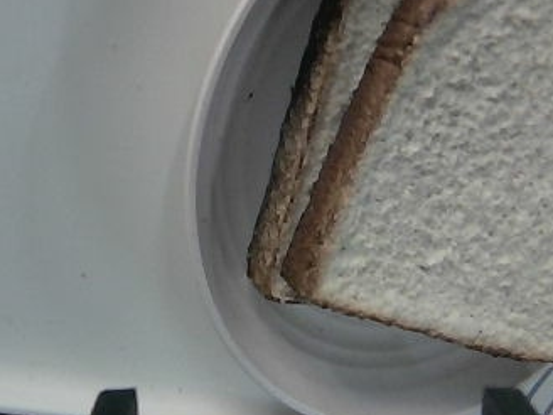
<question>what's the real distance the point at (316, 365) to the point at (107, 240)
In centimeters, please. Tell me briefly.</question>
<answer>About 9.6 centimeters, straight-line.</answer>
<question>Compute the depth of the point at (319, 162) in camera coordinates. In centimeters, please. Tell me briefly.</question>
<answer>About 23.5 centimeters from the camera.</answer>
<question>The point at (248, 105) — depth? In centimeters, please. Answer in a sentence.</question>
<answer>I'd say 23.6 centimeters.</answer>
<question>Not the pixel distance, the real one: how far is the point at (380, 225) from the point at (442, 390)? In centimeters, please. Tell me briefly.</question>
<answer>Roughly 10.3 centimeters in a straight line.</answer>
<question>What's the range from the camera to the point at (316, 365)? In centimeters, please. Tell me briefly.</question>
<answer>Somewhere near 28.7 centimeters.</answer>
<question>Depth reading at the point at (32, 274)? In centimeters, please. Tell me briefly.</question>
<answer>22.7 centimeters, roughly.</answer>
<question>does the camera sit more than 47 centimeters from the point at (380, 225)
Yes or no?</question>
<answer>No</answer>
